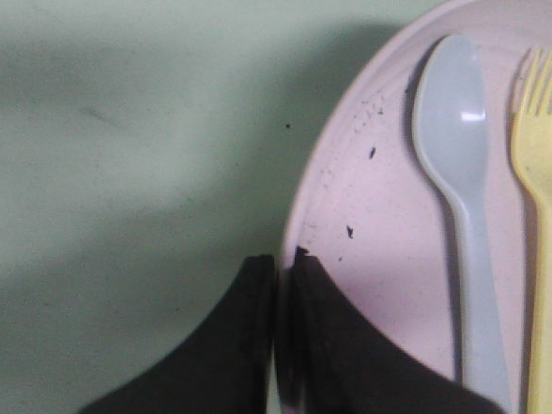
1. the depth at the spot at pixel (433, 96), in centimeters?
16.5 centimeters, roughly.
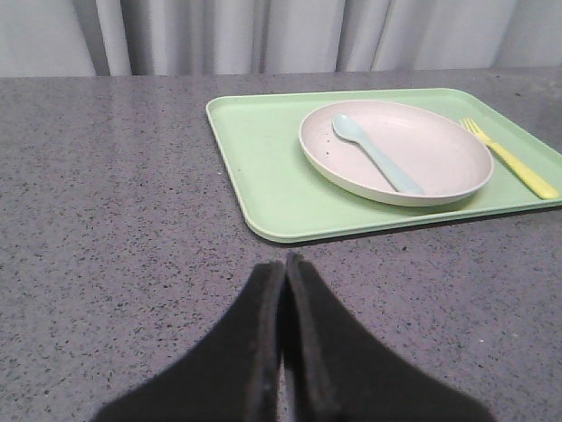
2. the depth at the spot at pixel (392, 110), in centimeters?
53.4 centimeters, roughly.
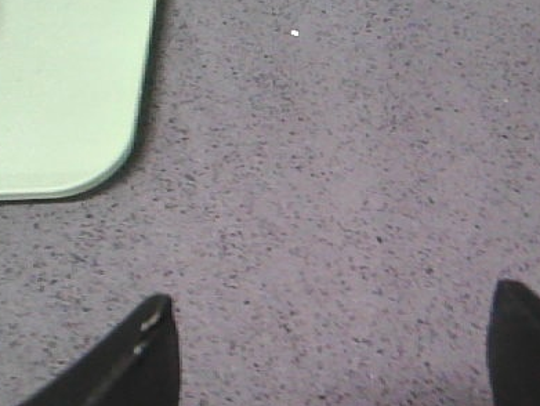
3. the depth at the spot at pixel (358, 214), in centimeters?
32.2 centimeters, roughly.
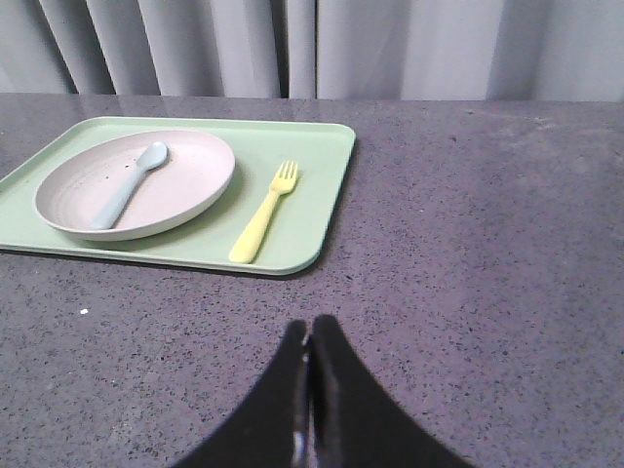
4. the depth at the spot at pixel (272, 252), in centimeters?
41.6 centimeters, roughly.
